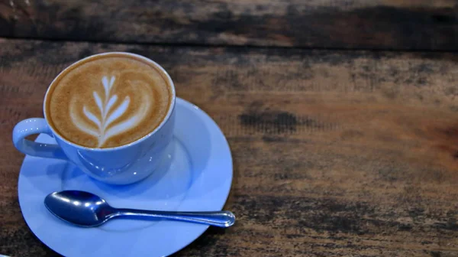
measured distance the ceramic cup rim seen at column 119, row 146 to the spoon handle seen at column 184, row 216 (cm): 7
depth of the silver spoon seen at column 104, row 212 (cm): 43
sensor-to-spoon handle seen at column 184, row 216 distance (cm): 43
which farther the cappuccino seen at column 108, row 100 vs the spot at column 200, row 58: spot at column 200, row 58
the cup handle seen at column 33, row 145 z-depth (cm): 44
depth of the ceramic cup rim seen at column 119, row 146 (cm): 41
